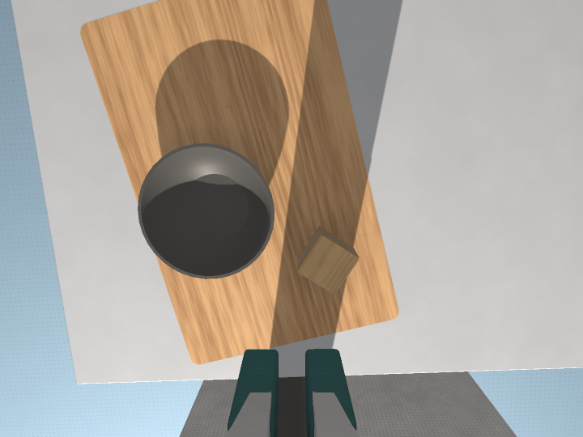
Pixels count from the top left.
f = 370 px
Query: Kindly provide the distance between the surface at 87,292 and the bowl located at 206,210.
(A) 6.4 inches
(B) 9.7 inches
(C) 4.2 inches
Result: A
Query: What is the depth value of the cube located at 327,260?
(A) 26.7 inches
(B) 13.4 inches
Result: B
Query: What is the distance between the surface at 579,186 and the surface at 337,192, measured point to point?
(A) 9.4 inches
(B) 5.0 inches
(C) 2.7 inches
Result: A
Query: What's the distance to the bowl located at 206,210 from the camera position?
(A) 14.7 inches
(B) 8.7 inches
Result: A
